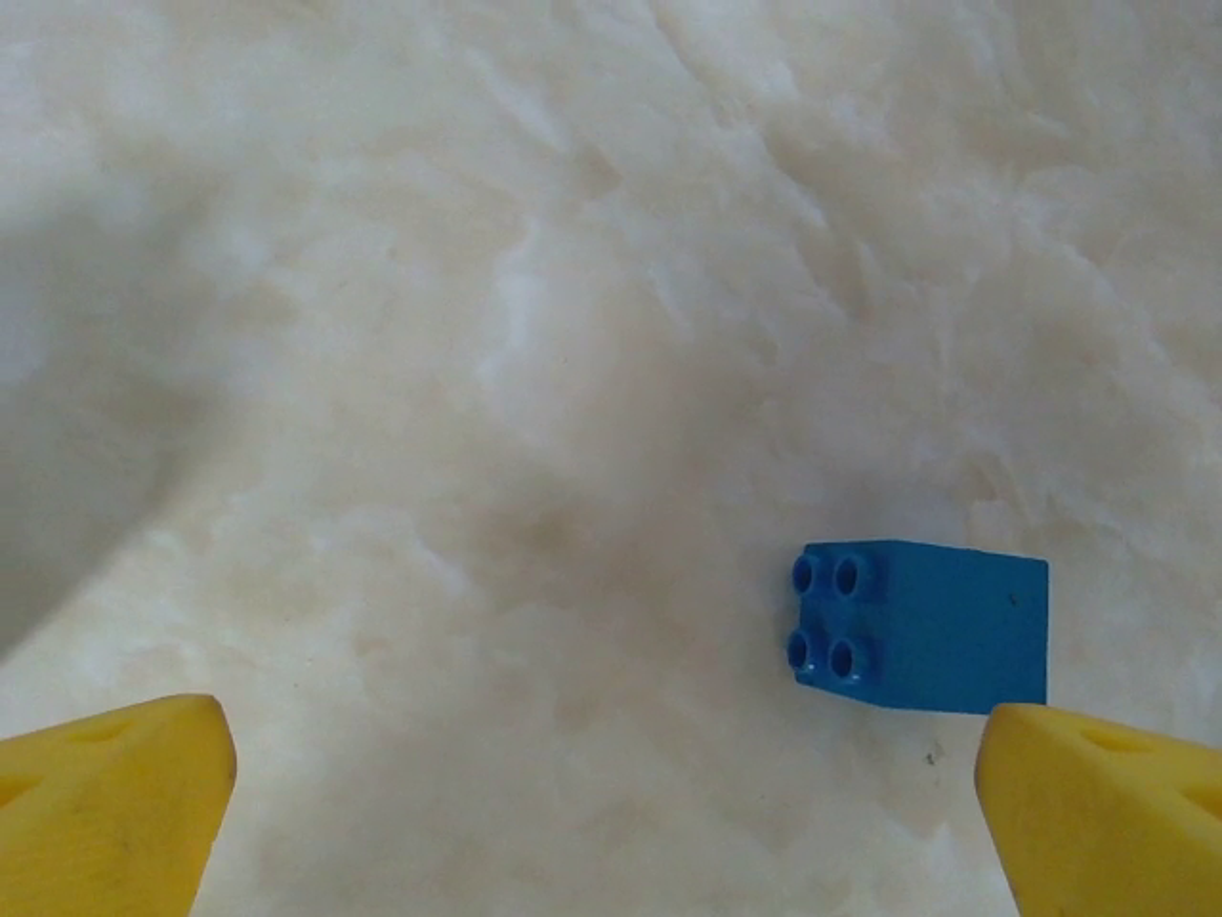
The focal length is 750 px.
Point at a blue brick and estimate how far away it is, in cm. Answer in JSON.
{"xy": [927, 625], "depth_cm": 14.3}
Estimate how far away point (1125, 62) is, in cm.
22.3
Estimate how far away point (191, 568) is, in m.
0.14
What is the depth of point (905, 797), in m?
0.17
